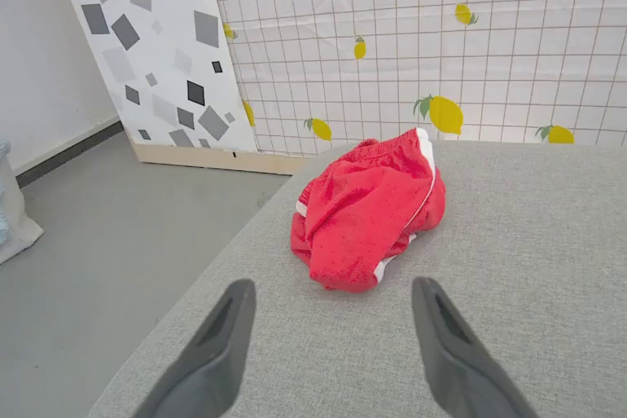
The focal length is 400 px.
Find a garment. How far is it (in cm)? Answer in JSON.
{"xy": [364, 217], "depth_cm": 29.7}
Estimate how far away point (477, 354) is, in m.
0.080
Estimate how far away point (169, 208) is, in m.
1.264
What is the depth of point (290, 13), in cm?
95.2
